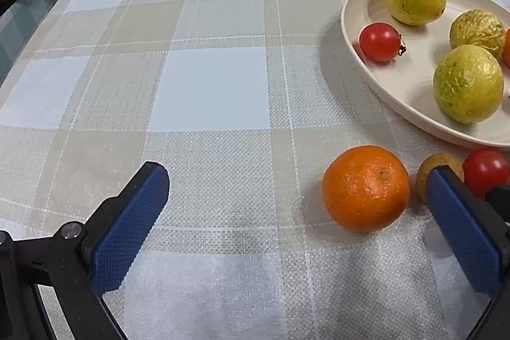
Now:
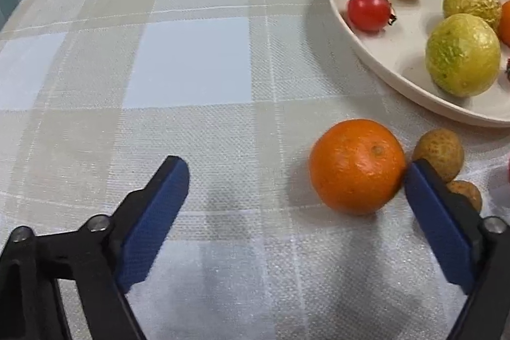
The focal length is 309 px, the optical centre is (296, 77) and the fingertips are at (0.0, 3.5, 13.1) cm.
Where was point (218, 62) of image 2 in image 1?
[237, 90]
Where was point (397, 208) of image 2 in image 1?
[402, 226]
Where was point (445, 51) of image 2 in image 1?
[451, 82]
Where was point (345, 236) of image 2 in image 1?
[354, 251]
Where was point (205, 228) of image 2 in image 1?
[226, 242]
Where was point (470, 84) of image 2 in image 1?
[474, 112]
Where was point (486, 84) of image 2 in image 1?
[489, 111]
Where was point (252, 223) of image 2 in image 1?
[269, 238]
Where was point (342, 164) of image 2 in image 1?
[351, 187]
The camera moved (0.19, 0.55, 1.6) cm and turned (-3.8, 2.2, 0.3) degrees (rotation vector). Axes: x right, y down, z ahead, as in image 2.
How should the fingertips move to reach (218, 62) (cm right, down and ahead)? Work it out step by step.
Match in image 1: (237, 90)
Lens distortion: small
Without the rotation = (237, 90) rotated by (3.8, -2.2, -0.3) degrees = (225, 70)
Parallax in y = 70 - 62 = 8 px, too small to triangulate
Depth ≈ 21.4 cm
Right of the camera = (x - centre x) · depth / focal length = (218 - 296) · 21.4 / 309 = -5.4 cm
Down from the camera = (y - centre y) · depth / focal length = (62 - 77) · 21.4 / 309 = -1.0 cm
Offset = (right, down, depth) - fingertips = (-5.4, -1.0, 21.4) - (0.0, 3.5, 13.1) = (-5.4, -4.5, 8.3) cm
Is that point where the fingertips would close? no
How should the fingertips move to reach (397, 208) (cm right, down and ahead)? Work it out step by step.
Match in image 1: (402, 226)
Lens distortion: too large to triangulate
Depth ≈ 15.3 cm
Right of the camera ≈ 5.6 cm
Down from the camera ≈ 7.2 cm
Offset = (right, down, depth) - fingertips = (5.6, 7.2, 15.3) - (0.0, 3.5, 13.1) = (5.6, 3.7, 2.2) cm
Is that point where the fingertips would close? no
